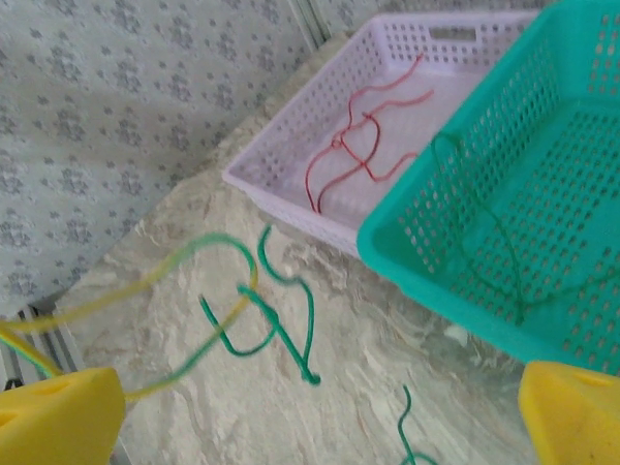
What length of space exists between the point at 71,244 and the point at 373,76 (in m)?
0.559

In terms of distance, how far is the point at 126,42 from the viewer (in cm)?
61.8

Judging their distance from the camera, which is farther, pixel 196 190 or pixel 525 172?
pixel 196 190

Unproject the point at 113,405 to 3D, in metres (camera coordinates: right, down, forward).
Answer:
(-0.045, 0.039, 0.092)

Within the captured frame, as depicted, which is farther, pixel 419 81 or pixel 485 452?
pixel 419 81

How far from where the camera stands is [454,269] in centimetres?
37.8

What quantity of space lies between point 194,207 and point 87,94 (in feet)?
0.761

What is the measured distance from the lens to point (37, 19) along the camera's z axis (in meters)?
0.541

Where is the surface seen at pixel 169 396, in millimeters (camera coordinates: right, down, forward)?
(-151, 176, 435)

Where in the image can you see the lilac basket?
(297,205)

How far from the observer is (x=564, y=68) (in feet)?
1.358

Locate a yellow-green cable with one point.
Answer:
(141,285)

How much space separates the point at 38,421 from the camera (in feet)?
0.228

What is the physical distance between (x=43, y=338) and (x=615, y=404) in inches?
27.70

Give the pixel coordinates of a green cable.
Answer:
[492,243]

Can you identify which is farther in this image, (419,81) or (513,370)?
(419,81)

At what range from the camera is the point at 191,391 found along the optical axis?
1.402ft

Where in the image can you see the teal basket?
[451, 283]

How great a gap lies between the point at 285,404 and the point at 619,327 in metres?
0.281

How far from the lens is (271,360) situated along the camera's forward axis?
1.342 ft

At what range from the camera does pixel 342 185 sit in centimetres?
51.5
